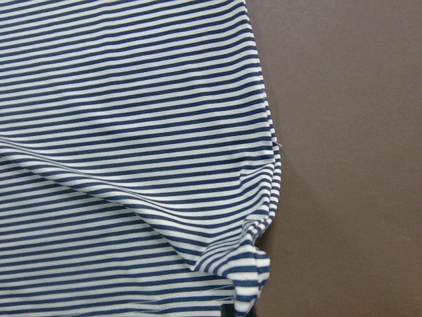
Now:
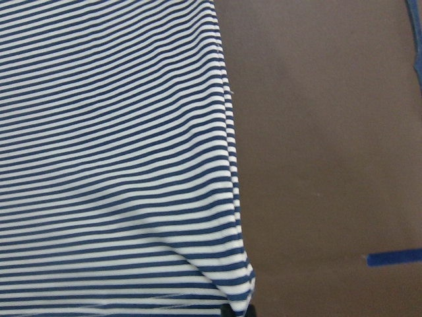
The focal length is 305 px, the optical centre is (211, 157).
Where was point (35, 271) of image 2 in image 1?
out of view
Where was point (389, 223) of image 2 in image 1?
out of view
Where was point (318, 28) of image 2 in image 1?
[399, 49]
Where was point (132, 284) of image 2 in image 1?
out of view
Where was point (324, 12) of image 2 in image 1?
[404, 32]
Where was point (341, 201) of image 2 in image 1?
out of view
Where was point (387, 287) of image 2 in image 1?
out of view
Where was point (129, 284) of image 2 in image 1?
out of view
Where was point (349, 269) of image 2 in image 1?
out of view
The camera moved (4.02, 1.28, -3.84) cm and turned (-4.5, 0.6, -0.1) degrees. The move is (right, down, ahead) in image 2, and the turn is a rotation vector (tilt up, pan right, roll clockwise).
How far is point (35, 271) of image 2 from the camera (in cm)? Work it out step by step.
In image 1: out of view, so can't triangulate
Depth ≈ 21.9 cm
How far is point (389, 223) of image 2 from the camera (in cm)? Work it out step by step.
In image 1: out of view, so can't triangulate
Depth ≈ 23.2 cm
